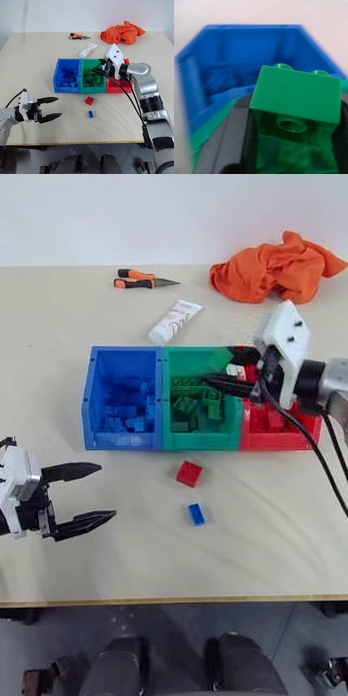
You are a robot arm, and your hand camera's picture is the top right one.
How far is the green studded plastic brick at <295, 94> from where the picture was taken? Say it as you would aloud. Three inches
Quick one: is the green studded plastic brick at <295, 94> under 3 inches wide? Yes
